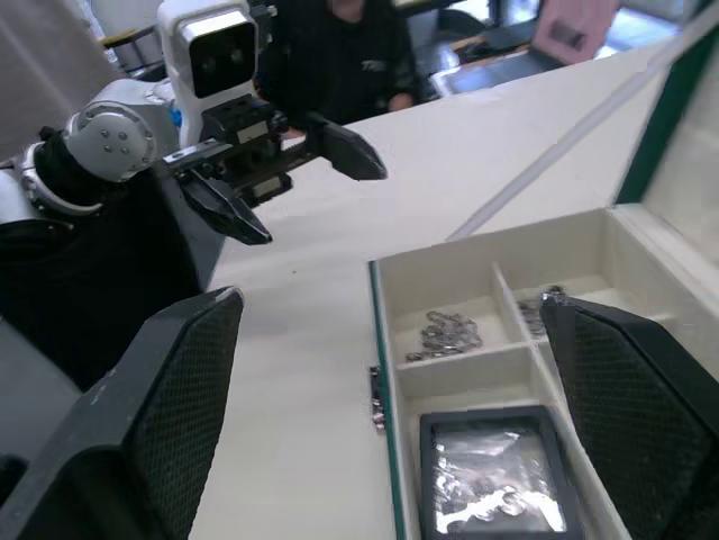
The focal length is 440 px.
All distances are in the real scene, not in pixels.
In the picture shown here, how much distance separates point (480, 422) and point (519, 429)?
0.02m

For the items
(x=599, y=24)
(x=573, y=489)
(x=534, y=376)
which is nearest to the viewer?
(x=573, y=489)

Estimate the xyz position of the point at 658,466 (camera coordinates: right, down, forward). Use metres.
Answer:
(0.045, 0.029, 0.065)

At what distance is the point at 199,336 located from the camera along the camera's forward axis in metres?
0.07

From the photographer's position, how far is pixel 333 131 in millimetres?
260

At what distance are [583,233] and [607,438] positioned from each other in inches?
10.01

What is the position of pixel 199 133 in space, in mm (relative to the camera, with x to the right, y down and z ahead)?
(-96, -83, 267)

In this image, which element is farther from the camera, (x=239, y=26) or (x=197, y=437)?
(x=239, y=26)

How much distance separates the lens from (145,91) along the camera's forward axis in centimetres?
30.7

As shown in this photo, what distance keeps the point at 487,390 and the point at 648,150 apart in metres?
0.18

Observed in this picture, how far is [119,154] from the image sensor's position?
308 mm

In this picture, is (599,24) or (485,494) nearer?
(485,494)

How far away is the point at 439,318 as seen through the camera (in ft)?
1.04

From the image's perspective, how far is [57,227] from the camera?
338mm

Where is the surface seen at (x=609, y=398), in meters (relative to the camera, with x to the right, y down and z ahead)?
(0.044, 0.022, 0.077)

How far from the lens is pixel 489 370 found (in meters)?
0.26

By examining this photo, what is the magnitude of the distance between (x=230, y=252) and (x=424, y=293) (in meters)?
0.26

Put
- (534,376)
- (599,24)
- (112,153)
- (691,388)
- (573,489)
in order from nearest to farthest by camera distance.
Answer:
(691,388) → (573,489) → (534,376) → (112,153) → (599,24)

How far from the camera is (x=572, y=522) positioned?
19.7cm

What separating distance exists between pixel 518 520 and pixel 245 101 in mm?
266

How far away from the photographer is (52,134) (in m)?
0.33

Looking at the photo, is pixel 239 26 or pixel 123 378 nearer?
pixel 123 378
